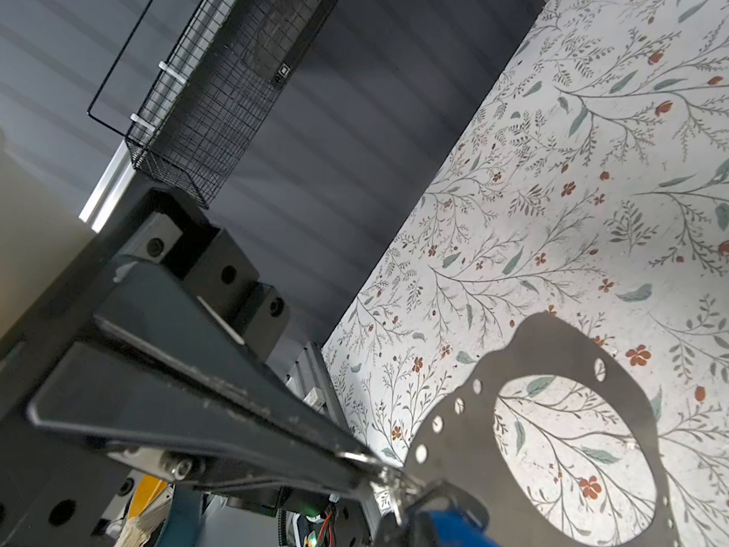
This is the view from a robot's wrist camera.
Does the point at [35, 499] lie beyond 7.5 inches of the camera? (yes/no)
no

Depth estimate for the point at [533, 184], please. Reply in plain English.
About 19.2 inches.

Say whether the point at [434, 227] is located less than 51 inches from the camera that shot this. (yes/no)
yes

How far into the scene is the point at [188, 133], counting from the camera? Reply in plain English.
About 24.8 inches from the camera.

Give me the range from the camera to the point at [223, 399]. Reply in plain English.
About 4.3 inches.

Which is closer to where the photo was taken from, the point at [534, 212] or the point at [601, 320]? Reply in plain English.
It looks like the point at [601, 320] is nearer.

